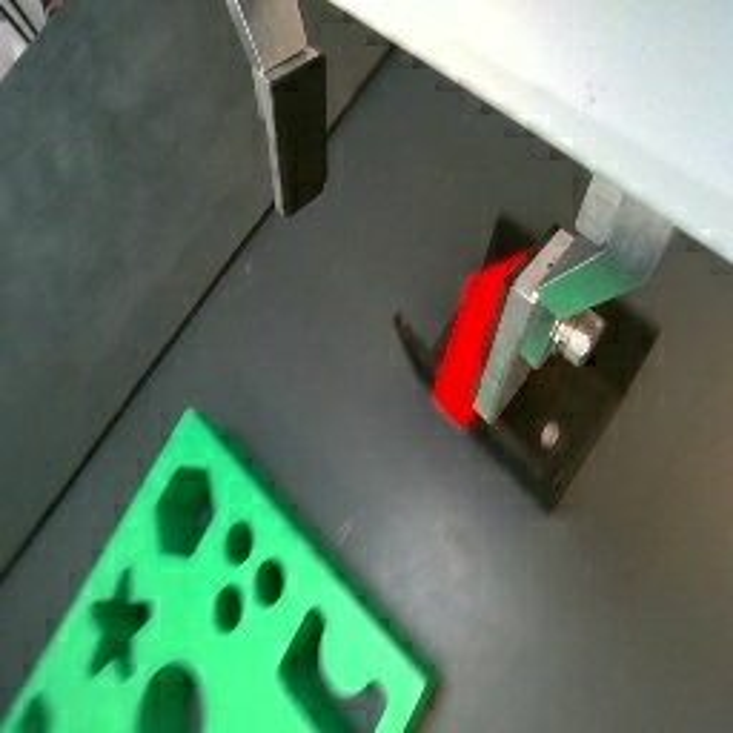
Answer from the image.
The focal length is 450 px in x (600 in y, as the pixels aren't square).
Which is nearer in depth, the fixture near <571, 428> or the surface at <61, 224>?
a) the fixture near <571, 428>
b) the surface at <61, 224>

a

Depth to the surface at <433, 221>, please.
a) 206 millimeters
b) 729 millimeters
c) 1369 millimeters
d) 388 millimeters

d

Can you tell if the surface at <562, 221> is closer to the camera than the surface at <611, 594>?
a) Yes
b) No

b

